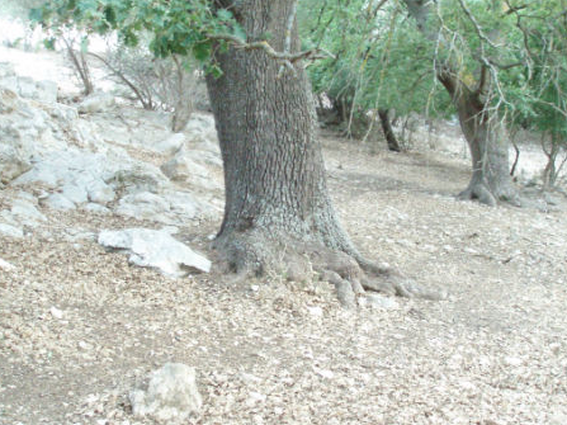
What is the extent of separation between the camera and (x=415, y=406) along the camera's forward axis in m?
3.51

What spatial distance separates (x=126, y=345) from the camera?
3866mm

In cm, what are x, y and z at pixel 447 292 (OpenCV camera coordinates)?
(132, 64, 546)

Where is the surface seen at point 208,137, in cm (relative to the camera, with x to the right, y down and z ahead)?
(-139, -139, 1255)

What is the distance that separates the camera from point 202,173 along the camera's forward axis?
9057 mm

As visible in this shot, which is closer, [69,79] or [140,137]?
[140,137]

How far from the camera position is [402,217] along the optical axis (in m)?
8.33

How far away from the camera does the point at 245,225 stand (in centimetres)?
526

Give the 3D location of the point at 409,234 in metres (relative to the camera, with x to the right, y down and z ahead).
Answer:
(1.39, 0.24, 7.47)

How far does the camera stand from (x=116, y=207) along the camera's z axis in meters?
6.72

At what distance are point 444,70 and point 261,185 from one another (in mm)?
4479

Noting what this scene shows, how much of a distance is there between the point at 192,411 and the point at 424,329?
200 centimetres

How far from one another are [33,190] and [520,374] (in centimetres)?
477

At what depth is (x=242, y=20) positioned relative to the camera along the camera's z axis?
5.00 m

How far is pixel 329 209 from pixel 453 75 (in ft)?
13.2

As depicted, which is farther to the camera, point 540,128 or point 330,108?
point 330,108

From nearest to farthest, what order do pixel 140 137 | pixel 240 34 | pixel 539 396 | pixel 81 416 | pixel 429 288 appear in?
pixel 81 416 → pixel 539 396 → pixel 240 34 → pixel 429 288 → pixel 140 137

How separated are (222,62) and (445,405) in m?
2.91

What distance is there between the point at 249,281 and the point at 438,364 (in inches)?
60.3

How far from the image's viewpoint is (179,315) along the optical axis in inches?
172

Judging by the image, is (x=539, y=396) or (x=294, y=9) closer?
(x=539, y=396)

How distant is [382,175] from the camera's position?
41.5 ft

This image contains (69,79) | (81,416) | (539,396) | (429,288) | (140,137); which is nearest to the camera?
(81,416)
